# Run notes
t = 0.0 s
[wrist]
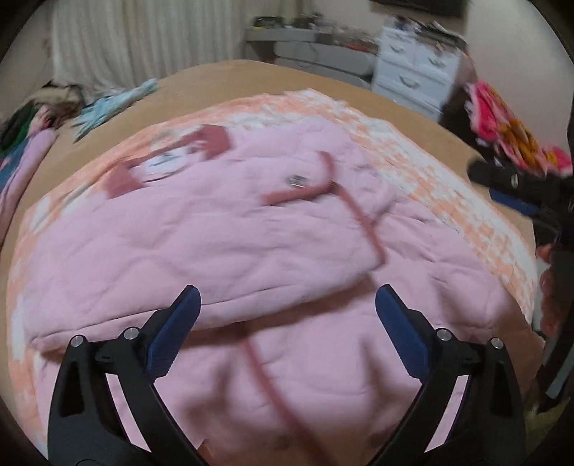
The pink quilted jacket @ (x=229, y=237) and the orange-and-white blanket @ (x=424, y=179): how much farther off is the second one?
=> Around 14.8 cm
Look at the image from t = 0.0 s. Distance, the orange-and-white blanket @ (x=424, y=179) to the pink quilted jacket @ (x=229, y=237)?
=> Around 33.2 cm
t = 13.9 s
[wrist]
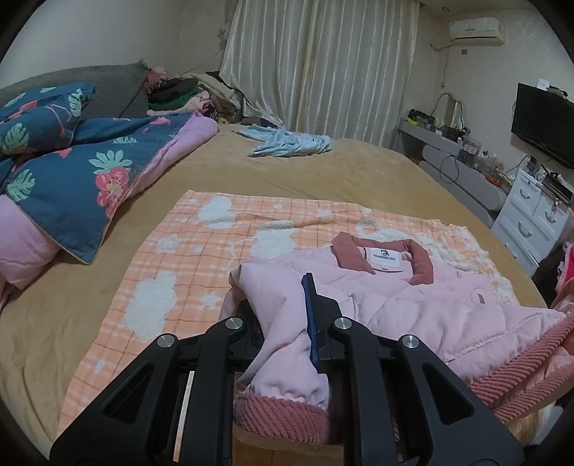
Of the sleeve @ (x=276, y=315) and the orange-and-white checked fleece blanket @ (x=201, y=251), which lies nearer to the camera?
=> The sleeve
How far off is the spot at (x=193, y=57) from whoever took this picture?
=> Around 189.2 cm
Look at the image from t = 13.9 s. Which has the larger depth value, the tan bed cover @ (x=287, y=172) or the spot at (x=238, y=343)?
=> The tan bed cover @ (x=287, y=172)
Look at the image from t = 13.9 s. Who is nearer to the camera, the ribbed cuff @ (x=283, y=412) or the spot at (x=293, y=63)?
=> The ribbed cuff @ (x=283, y=412)
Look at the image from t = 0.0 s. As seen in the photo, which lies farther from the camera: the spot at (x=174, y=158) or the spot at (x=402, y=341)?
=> The spot at (x=174, y=158)
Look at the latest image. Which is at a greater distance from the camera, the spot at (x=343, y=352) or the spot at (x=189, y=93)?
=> The spot at (x=189, y=93)
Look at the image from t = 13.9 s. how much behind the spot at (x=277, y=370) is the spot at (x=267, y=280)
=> Around 3.3 cm
